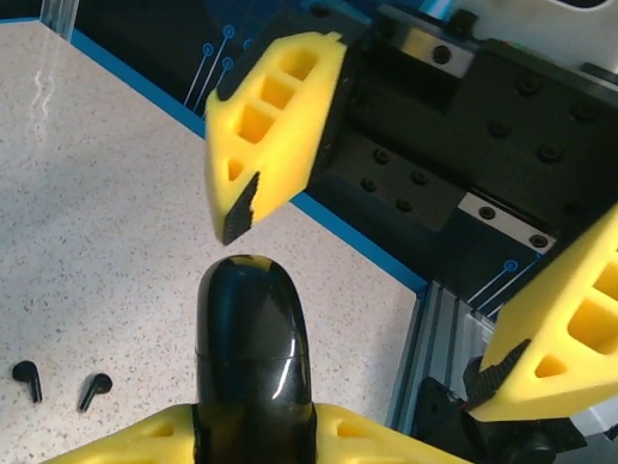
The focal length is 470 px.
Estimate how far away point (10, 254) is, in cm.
40.2
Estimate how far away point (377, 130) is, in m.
0.170
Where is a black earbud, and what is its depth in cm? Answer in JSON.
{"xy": [24, 371], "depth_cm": 33.2}
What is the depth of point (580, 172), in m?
0.134
